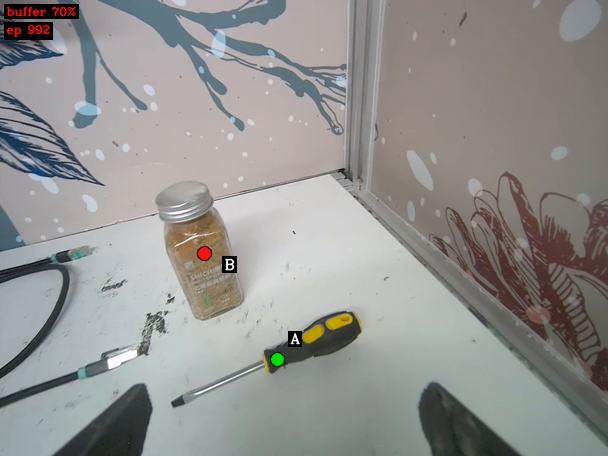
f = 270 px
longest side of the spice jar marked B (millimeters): 119
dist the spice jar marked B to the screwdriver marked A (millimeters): 99
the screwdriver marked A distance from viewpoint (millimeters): 213
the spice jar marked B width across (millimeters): 50
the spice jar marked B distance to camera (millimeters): 226
